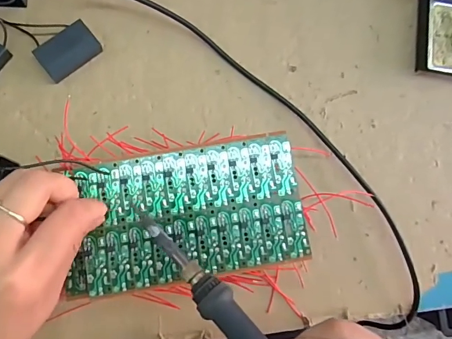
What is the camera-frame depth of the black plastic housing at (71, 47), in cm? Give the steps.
Edge pixels: (43, 68), (92, 33)
Actual size parallel to the image plane ≈ 5.1 cm
Apparent size = √((92 − 43)² + (68 − 33)²) = 60 px
Focal length ≈ 390 px
Distance = focal length × actual size ÷ apparent size = 390 × 5.1 ÷ 60 = 33.1 cm
